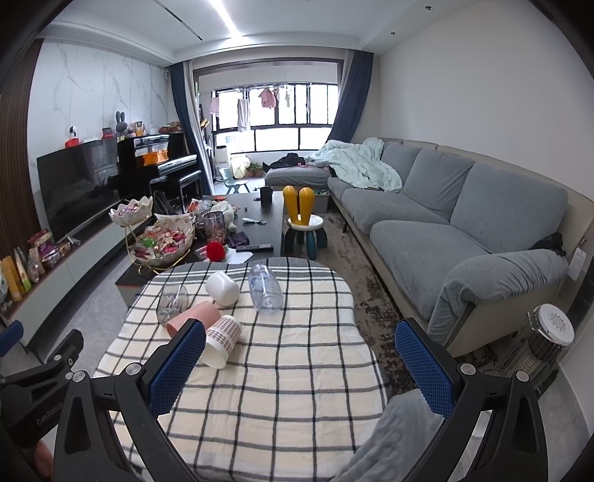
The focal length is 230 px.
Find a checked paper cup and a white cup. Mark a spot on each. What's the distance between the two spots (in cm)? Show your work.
Checked paper cup: pixel (221, 341), depth ≈ 36.0 cm
White cup: pixel (222, 289), depth ≈ 49.1 cm
Difference across the image ≈ 8.2 cm
Depth difference = 49.1 - 36.0 = 13.1 cm
Straight-line distance = √(difference across the image² + depth difference²) = √(8.2² + 13.1²) = 15.5 cm
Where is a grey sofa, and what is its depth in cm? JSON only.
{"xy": [464, 222], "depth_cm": 111.1}
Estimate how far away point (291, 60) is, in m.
2.495
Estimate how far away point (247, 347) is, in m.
0.413
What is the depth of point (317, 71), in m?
3.213
